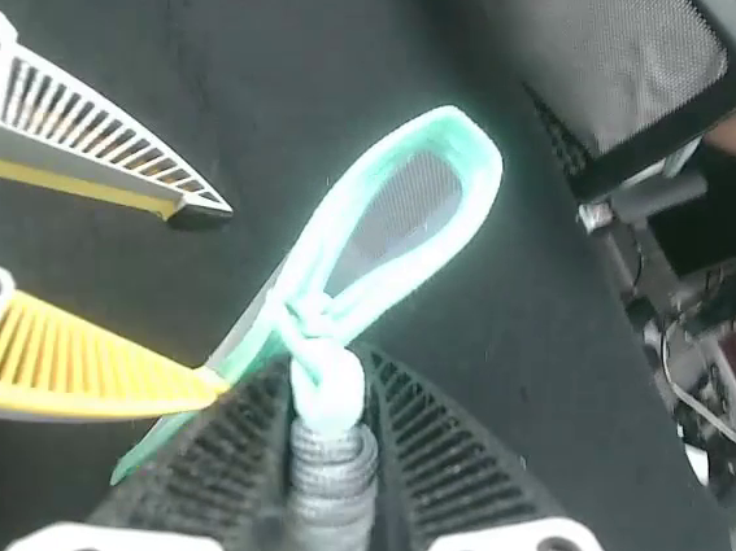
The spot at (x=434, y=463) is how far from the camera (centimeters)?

9 cm

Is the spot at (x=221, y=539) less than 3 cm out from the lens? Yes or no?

No

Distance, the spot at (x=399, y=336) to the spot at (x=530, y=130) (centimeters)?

26 cm

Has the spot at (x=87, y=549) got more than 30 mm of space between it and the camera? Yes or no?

Yes

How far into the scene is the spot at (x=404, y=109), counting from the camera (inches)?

19 in

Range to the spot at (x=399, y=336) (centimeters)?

41 cm

